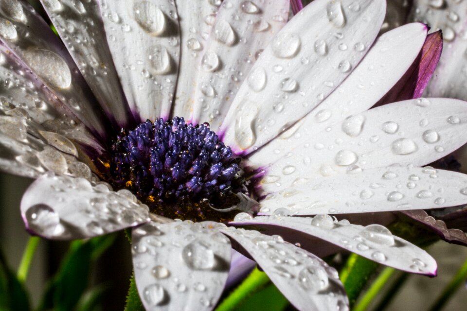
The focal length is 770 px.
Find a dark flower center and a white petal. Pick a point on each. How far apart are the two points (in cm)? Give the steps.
Dark flower center: pixel (177, 168), depth ≈ 8.3 cm
White petal: pixel (352, 240), depth ≈ 6.3 cm
Difference across the image ≈ 1.7 cm
Depth difference = 8.3 - 6.3 = 2.0 cm
Distance = √(difference across the image² + depth difference²) = √(1.7² + 2.0²) = 2.6 cm
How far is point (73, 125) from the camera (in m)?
0.079
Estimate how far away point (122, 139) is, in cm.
8.5
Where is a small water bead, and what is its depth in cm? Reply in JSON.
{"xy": [49, 67], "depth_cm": 7.5}
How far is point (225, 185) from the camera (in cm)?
8.6
